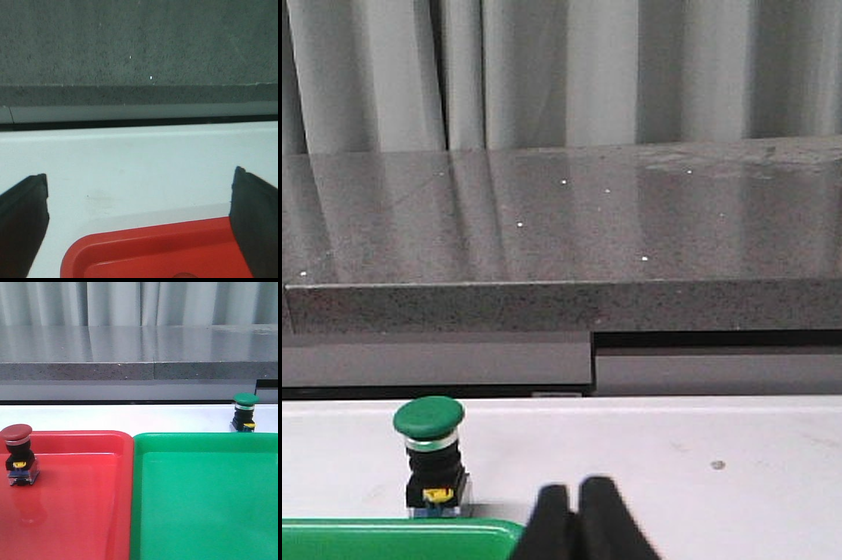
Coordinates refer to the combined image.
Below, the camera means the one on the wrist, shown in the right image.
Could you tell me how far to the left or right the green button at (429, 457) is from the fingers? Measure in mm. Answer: left 81 mm
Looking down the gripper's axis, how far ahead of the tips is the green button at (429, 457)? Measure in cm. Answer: 24.7 cm
